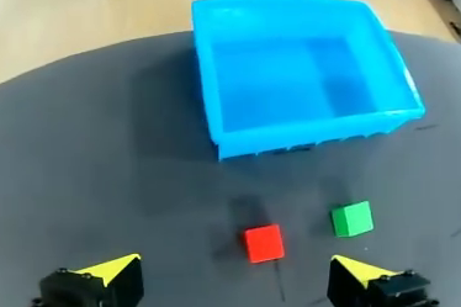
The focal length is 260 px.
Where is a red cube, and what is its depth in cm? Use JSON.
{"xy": [263, 239], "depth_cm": 21.7}
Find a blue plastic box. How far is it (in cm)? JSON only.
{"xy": [301, 72], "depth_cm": 29.6}
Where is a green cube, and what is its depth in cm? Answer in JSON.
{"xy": [353, 220], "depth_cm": 22.6}
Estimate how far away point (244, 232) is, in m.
0.221
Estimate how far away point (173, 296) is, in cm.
22.0
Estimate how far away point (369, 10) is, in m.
0.254
